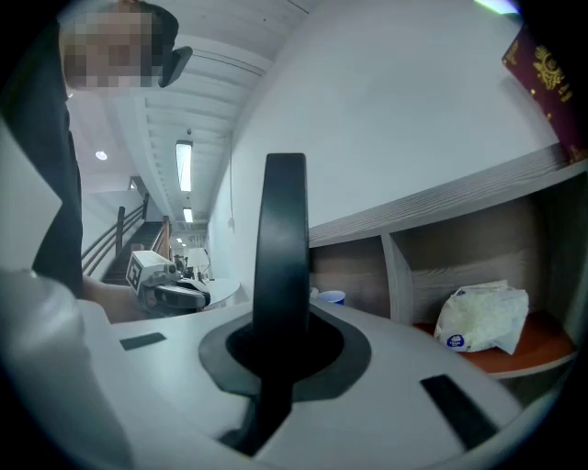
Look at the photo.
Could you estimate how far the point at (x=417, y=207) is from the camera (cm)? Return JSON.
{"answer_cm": 20.7}

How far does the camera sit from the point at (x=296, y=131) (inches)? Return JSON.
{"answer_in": 20.1}

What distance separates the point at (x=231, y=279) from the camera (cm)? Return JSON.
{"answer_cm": 140.7}

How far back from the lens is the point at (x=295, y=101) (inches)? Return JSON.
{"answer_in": 20.0}

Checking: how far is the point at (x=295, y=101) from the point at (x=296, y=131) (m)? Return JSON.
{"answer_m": 0.186}

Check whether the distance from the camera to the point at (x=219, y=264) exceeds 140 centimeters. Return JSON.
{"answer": true}

